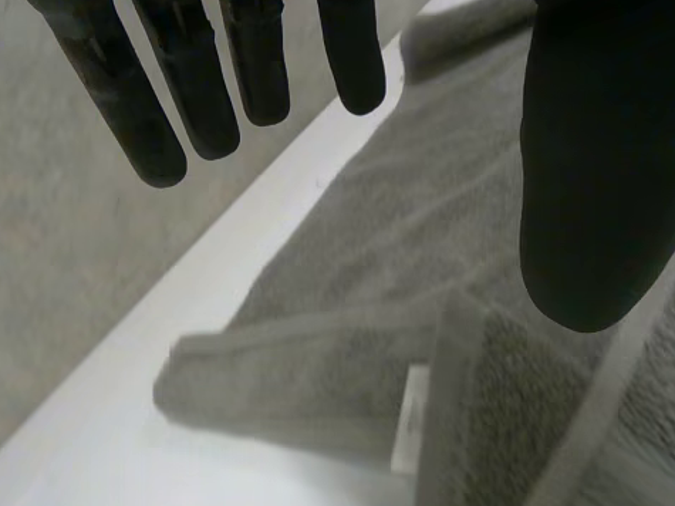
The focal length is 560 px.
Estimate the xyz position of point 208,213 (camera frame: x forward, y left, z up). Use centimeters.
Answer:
(71.1, 16.4, 5.0)

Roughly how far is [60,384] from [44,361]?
0.033 meters

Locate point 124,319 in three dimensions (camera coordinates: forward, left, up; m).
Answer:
(0.677, 0.257, -0.080)

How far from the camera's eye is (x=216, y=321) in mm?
511

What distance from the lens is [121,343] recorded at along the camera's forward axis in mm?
626

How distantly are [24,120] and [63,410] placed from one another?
0.315 meters

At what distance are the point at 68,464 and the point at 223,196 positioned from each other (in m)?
0.352

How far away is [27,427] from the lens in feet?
2.067

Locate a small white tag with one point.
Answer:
(412, 421)

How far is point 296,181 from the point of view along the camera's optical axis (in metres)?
0.635

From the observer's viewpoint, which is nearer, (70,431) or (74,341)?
(70,431)

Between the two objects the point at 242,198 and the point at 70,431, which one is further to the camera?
the point at 242,198

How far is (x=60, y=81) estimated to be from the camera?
0.612 metres

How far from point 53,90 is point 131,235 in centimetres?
18.1

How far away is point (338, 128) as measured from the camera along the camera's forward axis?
0.667 metres

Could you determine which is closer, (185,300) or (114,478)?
(114,478)

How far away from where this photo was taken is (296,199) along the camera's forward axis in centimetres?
59.8

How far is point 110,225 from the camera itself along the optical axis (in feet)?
2.165
